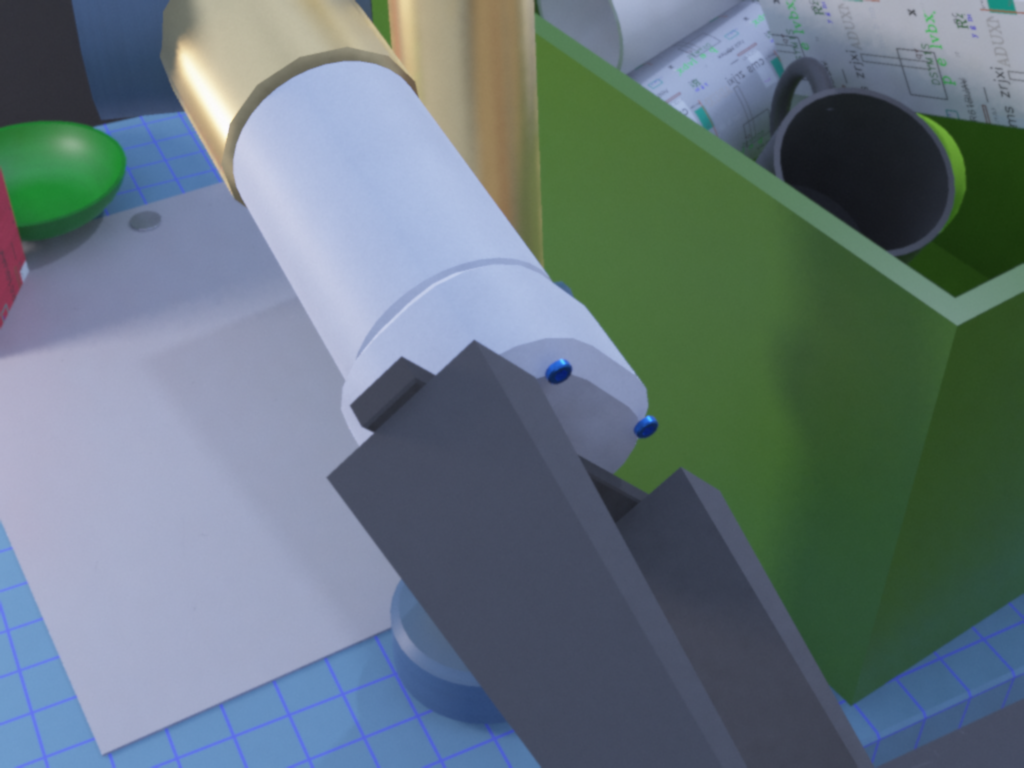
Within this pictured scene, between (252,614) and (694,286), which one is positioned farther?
(252,614)

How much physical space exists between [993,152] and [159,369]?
49.3 cm

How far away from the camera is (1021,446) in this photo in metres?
0.59

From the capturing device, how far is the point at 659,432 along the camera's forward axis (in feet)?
2.26

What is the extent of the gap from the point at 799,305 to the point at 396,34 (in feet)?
0.63

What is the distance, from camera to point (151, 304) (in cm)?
84.9

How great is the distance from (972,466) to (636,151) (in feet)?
0.62

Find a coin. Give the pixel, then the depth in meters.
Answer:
(145, 221), 0.908 meters

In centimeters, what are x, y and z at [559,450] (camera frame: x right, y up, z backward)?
(0.7, -1.0, -22.5)

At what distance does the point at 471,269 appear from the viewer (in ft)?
0.87

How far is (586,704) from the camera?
0.20 m

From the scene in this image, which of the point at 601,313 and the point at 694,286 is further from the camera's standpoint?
the point at 601,313

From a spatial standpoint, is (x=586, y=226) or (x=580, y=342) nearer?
(x=580, y=342)

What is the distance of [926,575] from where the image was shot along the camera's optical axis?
60.5cm

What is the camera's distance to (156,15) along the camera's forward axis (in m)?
0.34

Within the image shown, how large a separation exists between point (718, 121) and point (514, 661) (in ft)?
1.85

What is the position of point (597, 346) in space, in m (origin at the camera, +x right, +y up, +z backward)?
(0.016, 0.007, -0.265)

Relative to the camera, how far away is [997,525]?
62.0cm
